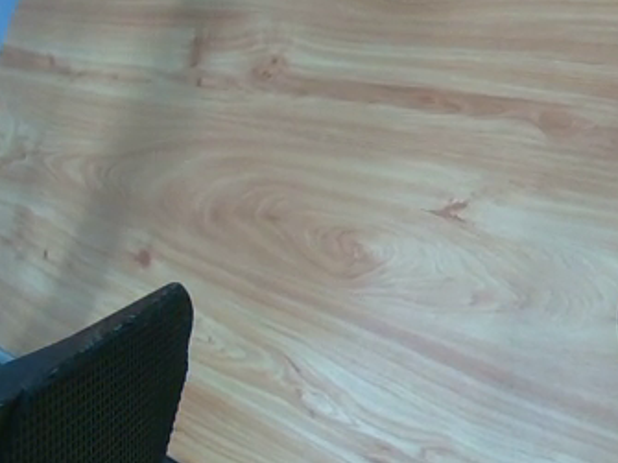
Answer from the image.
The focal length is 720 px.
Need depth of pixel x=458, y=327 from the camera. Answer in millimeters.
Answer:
379
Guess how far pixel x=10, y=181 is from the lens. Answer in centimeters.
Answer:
71.5
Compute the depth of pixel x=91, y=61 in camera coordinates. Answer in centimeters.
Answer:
67.5
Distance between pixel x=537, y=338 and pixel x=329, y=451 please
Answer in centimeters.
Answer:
14.1
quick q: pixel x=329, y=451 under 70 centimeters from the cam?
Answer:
yep
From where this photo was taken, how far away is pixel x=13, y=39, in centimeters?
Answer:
78.2
